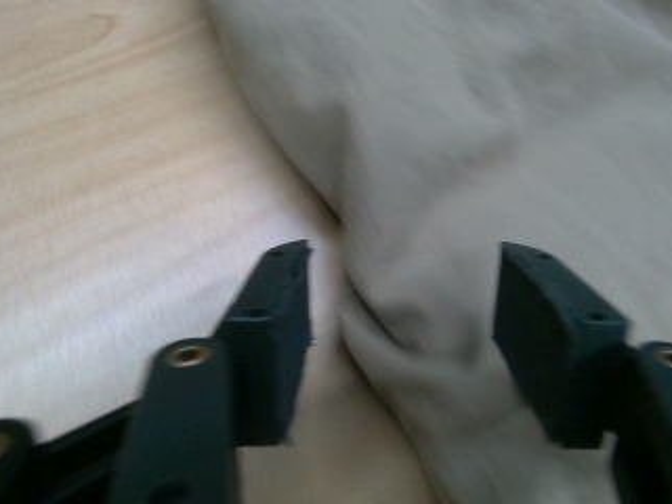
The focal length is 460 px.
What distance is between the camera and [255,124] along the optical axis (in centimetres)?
15.6

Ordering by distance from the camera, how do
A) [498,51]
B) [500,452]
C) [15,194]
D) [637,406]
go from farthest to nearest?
[498,51] > [15,194] > [500,452] > [637,406]

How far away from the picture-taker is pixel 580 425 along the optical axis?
71 millimetres

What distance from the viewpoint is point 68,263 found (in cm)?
12.7

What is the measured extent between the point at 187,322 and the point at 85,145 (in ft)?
0.218

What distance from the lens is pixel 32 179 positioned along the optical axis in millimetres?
136

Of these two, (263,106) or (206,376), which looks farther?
(263,106)

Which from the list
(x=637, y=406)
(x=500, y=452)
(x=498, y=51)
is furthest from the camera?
(x=498, y=51)

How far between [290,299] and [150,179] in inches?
3.27

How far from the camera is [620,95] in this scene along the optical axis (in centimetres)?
18.0

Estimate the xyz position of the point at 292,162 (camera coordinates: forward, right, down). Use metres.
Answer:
(0.145, -0.013, -0.028)

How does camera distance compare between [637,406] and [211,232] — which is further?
[211,232]

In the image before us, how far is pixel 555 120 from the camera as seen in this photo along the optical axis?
6.65 inches

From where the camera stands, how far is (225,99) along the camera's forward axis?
6.28 inches

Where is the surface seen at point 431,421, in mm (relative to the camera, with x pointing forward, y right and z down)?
(97, 21, 36)

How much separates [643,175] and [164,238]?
16.9 centimetres

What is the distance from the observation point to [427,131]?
0.149 meters

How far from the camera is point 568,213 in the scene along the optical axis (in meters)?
0.148

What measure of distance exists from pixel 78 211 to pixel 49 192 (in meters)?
0.011

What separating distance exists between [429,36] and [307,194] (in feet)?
0.276

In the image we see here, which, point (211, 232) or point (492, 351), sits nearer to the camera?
point (492, 351)

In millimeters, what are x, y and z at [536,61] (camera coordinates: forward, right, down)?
(177, 80, -76)

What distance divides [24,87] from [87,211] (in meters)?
0.052
